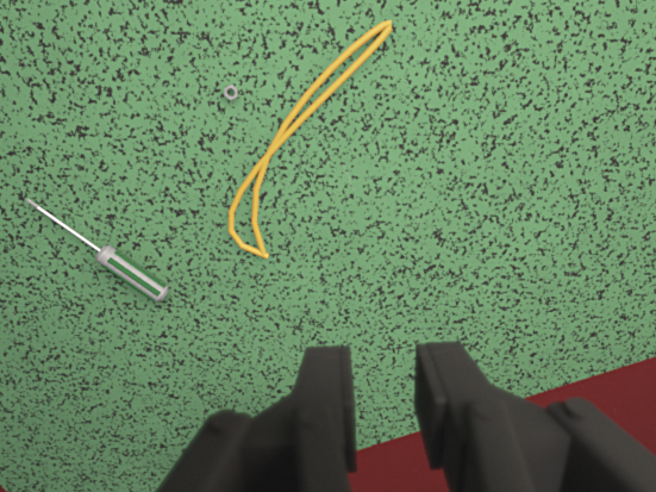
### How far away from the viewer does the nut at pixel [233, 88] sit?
13.7 in.

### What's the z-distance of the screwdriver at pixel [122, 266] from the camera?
15.3 in.

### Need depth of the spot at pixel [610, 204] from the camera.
15.7 in.

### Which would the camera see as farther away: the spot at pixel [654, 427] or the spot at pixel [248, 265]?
The spot at pixel [654, 427].

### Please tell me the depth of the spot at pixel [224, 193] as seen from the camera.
15.2 in.

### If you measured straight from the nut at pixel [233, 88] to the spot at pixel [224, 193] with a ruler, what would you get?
3.4 in.

